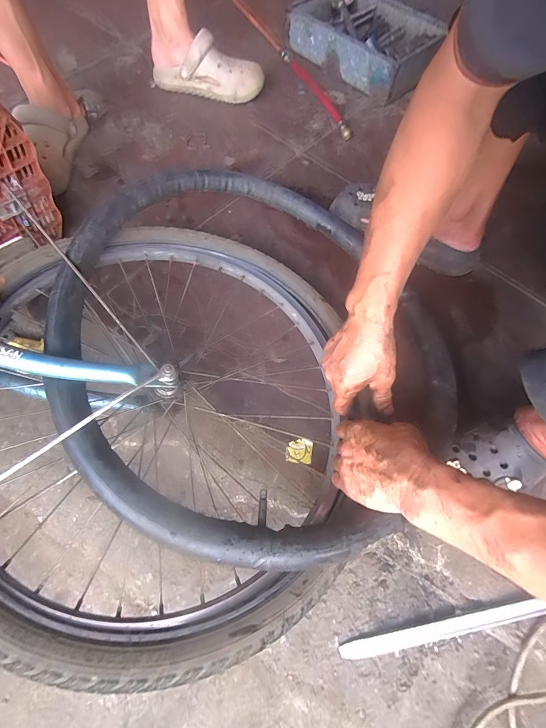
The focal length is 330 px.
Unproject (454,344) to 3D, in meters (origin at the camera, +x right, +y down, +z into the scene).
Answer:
(0.265, -0.032, 0.508)

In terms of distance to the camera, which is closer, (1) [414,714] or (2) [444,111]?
(2) [444,111]

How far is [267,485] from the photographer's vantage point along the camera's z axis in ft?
1.435

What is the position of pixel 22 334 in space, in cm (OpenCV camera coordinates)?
(-40.1, -4.9, 49.7)

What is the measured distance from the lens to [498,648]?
1.417 feet

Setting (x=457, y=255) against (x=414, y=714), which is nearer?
(x=414, y=714)

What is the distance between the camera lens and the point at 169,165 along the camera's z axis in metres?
0.648

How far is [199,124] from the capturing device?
67.7cm

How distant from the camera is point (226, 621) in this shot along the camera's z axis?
12.12 inches

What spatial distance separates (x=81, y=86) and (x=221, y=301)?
2.378ft

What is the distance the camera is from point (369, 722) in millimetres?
407

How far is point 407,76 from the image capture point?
0.680 metres

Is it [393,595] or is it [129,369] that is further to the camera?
[393,595]

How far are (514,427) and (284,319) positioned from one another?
0.308 meters

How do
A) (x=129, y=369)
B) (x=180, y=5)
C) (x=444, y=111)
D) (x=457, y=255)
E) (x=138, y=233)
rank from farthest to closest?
(x=180, y=5), (x=457, y=255), (x=138, y=233), (x=129, y=369), (x=444, y=111)

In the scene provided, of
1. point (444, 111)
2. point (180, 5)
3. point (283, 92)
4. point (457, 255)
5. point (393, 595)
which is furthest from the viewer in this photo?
point (283, 92)

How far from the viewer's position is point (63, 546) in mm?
445

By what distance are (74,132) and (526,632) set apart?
1.068m

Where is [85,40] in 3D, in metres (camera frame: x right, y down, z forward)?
(-0.492, -0.846, 0.794)

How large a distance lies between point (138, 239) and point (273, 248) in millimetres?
226

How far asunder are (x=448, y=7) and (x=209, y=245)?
3.548 feet

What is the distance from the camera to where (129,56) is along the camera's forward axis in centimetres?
78.1

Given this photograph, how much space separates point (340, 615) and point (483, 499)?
26.2 cm
